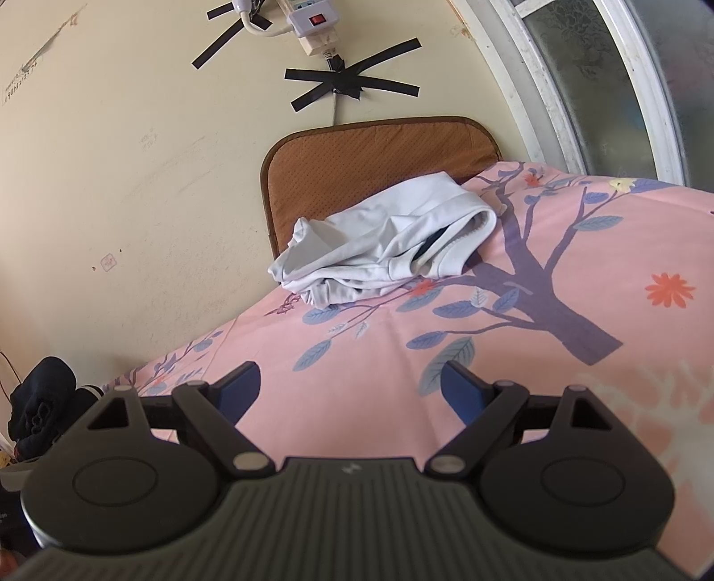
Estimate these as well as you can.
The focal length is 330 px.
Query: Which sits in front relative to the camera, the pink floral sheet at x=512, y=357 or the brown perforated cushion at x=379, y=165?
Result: pink floral sheet
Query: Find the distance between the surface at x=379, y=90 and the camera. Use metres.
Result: 0.441
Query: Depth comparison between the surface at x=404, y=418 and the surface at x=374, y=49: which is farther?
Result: surface at x=374, y=49
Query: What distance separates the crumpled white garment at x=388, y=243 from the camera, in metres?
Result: 0.307
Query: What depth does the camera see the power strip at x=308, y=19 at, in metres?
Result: 0.341
